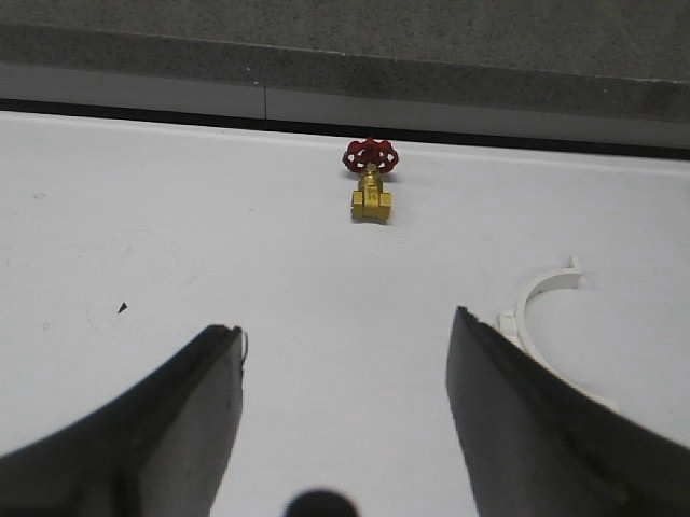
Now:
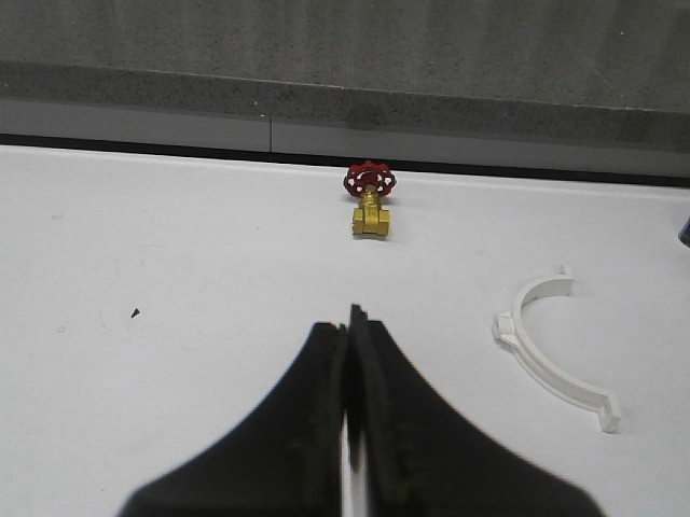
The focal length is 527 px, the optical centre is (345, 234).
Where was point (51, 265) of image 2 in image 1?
[34, 253]
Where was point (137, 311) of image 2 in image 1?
[124, 306]
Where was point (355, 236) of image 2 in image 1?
[354, 220]
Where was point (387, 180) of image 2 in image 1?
[390, 157]
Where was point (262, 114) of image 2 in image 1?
[255, 81]
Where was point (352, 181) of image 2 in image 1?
[352, 157]
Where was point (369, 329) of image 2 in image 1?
on the gripper
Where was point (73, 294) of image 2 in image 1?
[58, 287]
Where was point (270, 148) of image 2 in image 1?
[264, 115]
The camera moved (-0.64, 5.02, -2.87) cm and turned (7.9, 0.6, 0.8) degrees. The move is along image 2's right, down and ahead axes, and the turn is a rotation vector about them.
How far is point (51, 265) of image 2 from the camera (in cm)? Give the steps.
Same point in image 1: (34, 253)
Lens distortion: small
Without the rotation = (34, 253) rotated by (-7.9, -0.6, -0.8) degrees = (22, 331)
Disparity in y = 331 - 265 = 66 px
Pixels from centre = 331 - 234 = 97 px
Depth = (focal length · move down - pixels from centre · move ahead) / disparity = (527 · 5.02 - 97 · (-2.87)) / 66 = (2645.54 - (-278.39)) / 66 = 2923.93 / 66 = 44.3 cm
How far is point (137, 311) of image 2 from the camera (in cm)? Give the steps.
Same point in image 1: (124, 306)
Lens distortion: small
Without the rotation = (124, 306) rotated by (-7.9, -0.6, -0.8) degrees = (112, 386)
Disparity in y = 386 - 311 = 75 px
Pixels from centre = 386 - 234 = 152 px
Depth = (focal length · move down - pixels from centre · move ahead) / disparity = (527 · 5.02 - 152 · (-2.87)) / 75 = (2645.54 - (-436.24)) / 75 = 3081.78 / 75 = 41.1 cm
